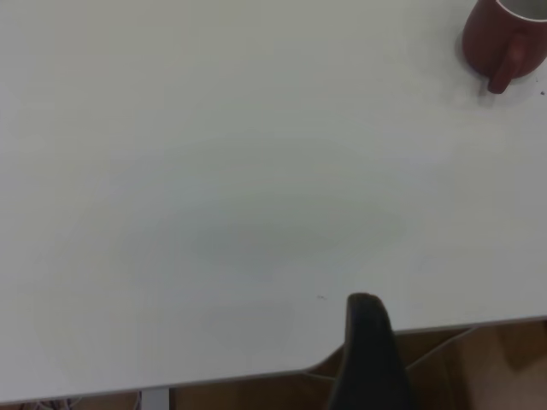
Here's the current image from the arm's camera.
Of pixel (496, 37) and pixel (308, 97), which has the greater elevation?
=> pixel (496, 37)
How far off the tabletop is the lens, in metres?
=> 0.464 m
